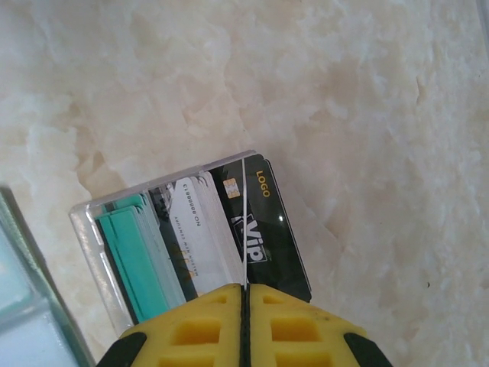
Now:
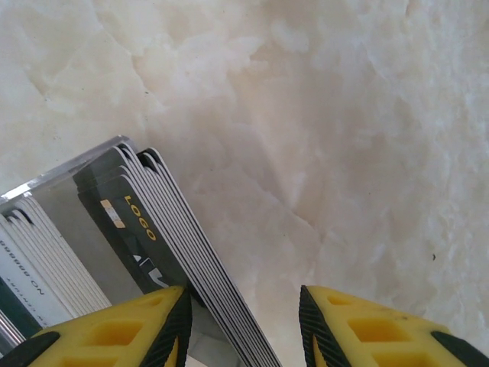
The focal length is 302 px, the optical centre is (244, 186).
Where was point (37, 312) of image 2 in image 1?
[185, 239]
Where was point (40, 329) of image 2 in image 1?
[180, 253]
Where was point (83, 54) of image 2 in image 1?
[213, 103]
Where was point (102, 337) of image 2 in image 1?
on the gripper
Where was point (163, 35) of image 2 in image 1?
[259, 98]
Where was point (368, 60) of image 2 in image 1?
[387, 130]
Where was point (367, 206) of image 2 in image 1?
[378, 233]
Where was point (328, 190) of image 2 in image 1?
[351, 215]
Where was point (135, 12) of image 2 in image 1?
[246, 83]
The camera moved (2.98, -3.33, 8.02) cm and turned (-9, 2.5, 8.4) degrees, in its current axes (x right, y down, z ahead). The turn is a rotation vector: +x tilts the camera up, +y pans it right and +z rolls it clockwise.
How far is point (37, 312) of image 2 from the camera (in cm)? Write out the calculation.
Same point in image 1: (185, 239)
Lens distortion: small
Corrected for the turn = (185, 239) rotated by (9, -2.5, -8.4) degrees = (177, 200)
Parallax in x = 177 - 37 = 140 px
Pixels from centre = 177 - 244 = -67 px
Depth = (focal length · move right - pixels from centre · move ahead) / parallax = (302 · 2.98 - (-67) · 8.02) / 140 = (899.96 - (-537.34)) / 140 = 1437.3 / 140 = 10.3 cm
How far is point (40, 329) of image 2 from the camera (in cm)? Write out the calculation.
Same point in image 1: (180, 253)
Lens distortion: small
Corrected for the turn = (180, 253) rotated by (9, -2.5, -8.4) degrees = (175, 214)
Parallax in x = 175 - 40 = 135 px
Pixels from centre = 175 - 244 = -69 px
Depth = (focal length · move right - pixels from centre · move ahead) / parallax = (302 · 2.98 - (-69) · 8.02) / 135 = (899.96 - (-553.38)) / 135 = 1453.34 / 135 = 10.8 cm
